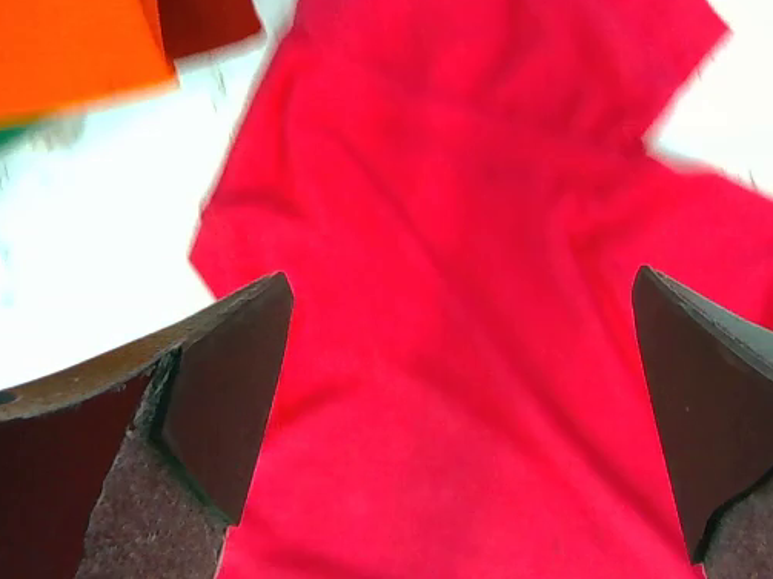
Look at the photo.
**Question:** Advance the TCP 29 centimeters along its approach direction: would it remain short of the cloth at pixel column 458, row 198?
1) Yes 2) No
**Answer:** 2

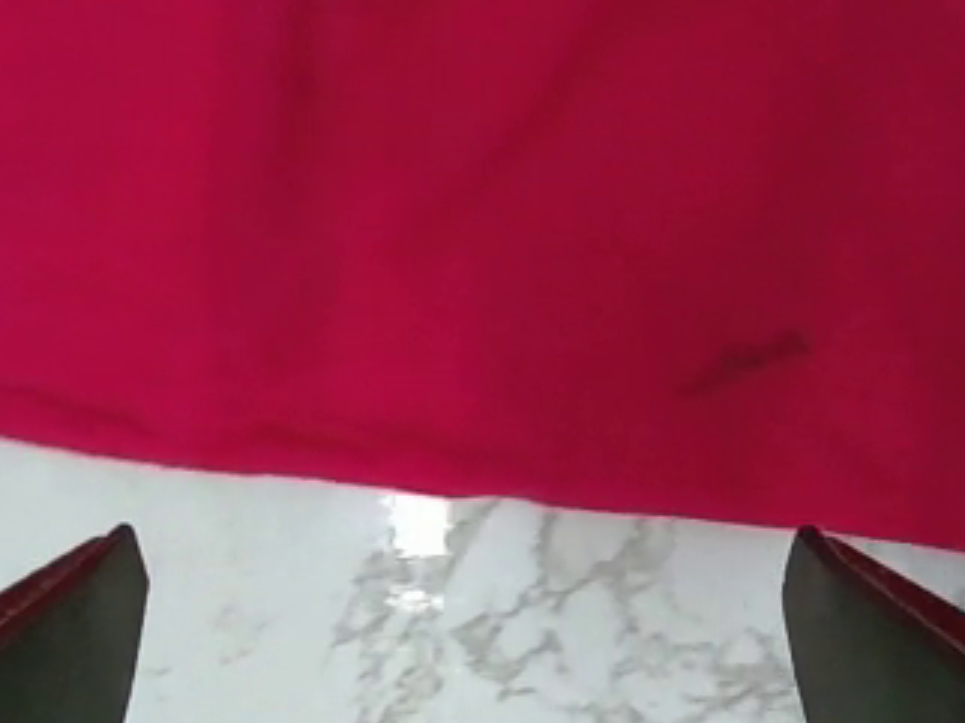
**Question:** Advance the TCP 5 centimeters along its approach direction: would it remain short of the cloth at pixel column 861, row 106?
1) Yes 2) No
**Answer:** 1

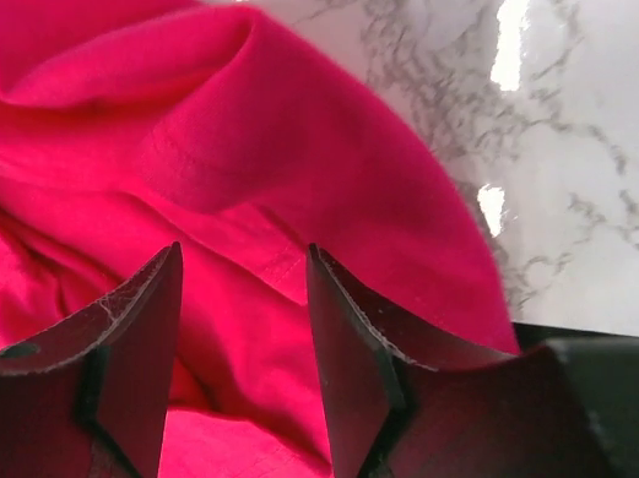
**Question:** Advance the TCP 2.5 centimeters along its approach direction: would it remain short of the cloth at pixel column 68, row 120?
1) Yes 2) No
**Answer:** 1

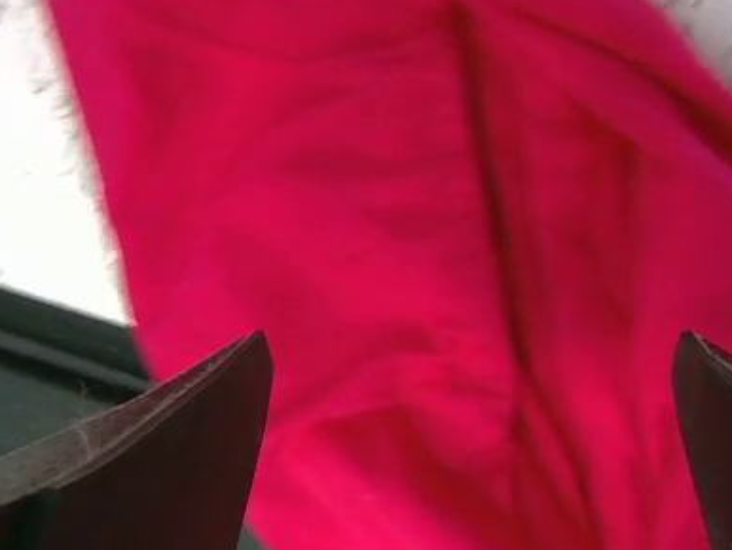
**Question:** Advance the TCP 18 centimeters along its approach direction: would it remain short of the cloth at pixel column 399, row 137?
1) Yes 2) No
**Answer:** 2

